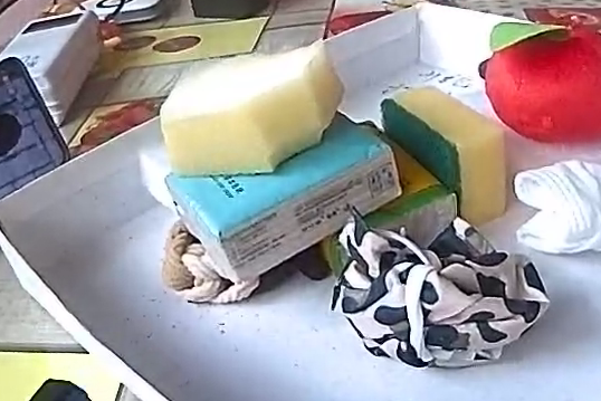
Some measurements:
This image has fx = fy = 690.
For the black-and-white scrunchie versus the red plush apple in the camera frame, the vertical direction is down.
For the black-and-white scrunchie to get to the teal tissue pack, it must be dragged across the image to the left.
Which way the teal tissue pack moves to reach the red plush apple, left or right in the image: right.
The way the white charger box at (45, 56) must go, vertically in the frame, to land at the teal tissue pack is down.
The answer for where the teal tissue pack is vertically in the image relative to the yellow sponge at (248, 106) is down.
